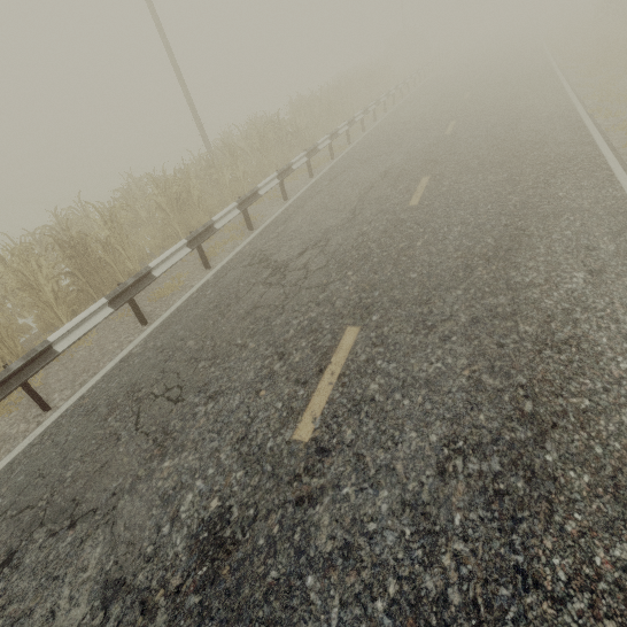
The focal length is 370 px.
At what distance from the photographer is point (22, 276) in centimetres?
705

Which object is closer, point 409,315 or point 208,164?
point 409,315

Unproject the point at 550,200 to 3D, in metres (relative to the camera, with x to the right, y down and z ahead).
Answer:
(4.26, -2.05, 6.68)

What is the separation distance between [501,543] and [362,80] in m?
26.0

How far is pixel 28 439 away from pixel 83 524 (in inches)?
79.8

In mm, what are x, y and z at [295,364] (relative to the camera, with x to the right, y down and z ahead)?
(-226, 625, 4557)

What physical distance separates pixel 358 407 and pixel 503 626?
74.8 inches

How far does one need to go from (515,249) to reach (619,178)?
10.9 feet

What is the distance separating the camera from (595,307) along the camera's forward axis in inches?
171

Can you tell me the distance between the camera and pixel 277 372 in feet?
14.8

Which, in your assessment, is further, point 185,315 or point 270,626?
point 185,315

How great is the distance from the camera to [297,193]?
423 inches

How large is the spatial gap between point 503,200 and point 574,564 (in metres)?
6.21

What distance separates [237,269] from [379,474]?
519cm

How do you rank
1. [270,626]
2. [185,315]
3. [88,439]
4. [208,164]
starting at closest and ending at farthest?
[270,626]
[88,439]
[185,315]
[208,164]

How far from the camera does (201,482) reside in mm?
3516

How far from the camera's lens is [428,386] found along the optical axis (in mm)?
3860

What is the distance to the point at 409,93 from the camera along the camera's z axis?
22.2 meters

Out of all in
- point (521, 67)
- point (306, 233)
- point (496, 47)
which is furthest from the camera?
point (496, 47)

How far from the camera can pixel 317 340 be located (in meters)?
4.84

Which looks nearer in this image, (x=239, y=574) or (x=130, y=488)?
(x=239, y=574)
